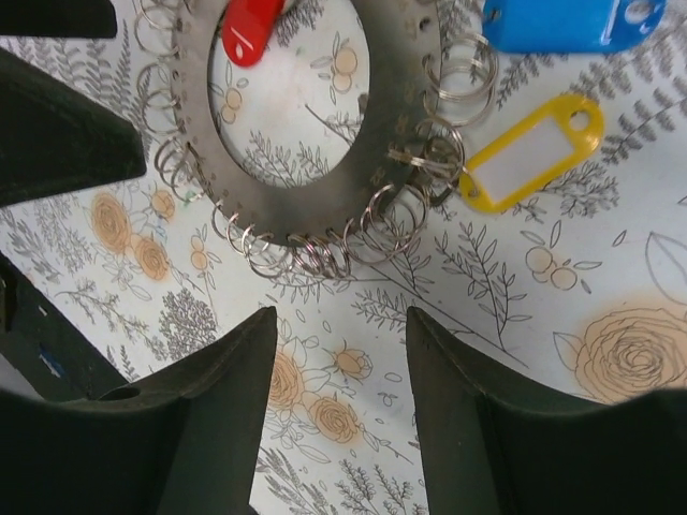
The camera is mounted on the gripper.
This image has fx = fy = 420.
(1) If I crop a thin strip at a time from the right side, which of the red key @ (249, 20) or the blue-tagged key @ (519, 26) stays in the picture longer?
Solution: The red key
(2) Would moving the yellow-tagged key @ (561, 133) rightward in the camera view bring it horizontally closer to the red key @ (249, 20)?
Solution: No
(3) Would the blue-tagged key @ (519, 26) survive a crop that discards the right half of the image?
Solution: No
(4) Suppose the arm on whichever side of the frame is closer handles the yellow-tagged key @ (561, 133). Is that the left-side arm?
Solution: No
